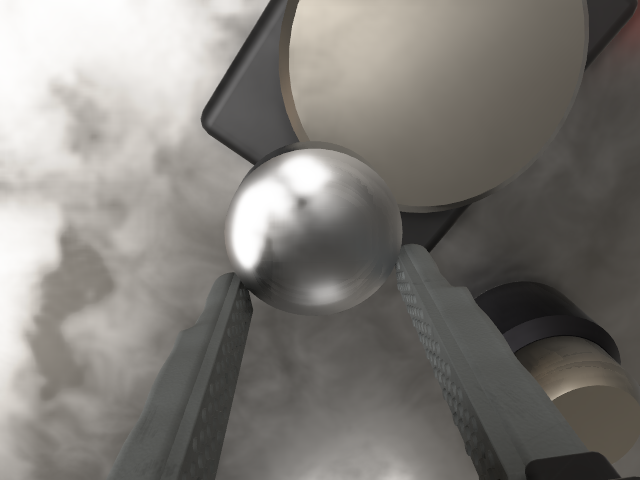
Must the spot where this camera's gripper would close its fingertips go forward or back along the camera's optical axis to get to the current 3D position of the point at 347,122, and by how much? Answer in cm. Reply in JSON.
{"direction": "forward", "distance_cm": 9.1}

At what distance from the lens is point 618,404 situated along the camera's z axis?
288 mm

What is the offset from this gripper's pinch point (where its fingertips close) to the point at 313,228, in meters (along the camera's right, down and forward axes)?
(-0.003, -0.018, -0.023)

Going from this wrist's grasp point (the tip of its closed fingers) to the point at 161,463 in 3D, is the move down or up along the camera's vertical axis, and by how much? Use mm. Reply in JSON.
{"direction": "down", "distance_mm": 27}

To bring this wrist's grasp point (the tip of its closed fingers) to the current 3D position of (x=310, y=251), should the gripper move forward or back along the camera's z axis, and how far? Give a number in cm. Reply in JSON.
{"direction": "back", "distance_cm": 2.1}

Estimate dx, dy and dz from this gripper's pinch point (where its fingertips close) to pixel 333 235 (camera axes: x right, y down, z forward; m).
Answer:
(0.004, -0.016, -0.022)

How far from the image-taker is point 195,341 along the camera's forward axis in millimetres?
122

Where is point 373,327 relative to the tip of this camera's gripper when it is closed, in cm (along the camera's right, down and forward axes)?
(4.6, 6.1, 22.2)

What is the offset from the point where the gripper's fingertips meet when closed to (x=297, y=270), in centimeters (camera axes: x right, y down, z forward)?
(-0.8, -0.4, -1.8)

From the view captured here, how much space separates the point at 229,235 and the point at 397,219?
56 millimetres

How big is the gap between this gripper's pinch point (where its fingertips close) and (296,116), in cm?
12.5

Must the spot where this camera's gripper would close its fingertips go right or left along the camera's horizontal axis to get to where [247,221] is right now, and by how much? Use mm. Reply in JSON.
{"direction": "left", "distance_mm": 24}

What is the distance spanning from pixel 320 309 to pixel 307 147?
0.184 ft

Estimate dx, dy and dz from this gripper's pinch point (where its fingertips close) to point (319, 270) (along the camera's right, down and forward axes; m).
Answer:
(-0.001, -0.004, -0.018)

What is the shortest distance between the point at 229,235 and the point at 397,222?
0.184 ft

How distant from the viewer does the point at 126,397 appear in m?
0.406

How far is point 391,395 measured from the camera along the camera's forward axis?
41.6cm

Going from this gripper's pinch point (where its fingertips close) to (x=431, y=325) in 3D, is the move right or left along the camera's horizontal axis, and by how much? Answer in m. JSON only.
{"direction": "right", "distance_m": 0.028}

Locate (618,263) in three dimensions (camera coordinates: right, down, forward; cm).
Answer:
(25.0, 2.0, 37.6)

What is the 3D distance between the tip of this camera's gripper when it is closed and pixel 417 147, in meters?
0.133
